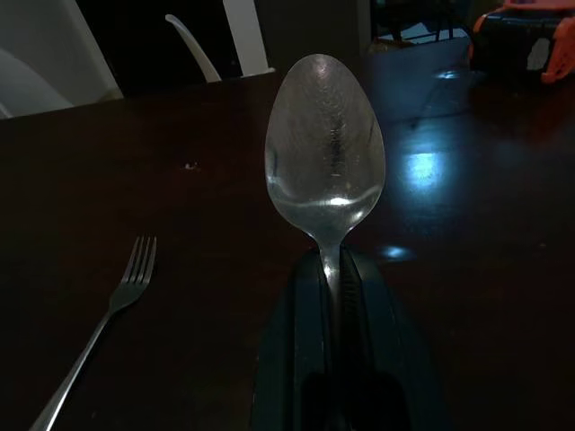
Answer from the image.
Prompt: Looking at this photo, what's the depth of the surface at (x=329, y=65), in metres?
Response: The surface at (x=329, y=65) sits about 0.122 m away.

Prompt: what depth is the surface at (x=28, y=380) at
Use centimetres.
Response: The depth is 19.4 cm.

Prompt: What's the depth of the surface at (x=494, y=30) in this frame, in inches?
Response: About 13.4 in.

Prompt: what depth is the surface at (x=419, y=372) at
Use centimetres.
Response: I'd say 6.7 cm.

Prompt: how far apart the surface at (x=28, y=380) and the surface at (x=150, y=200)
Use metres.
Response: It's about 0.158 m.

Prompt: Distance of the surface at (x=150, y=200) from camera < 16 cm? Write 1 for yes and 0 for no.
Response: 0

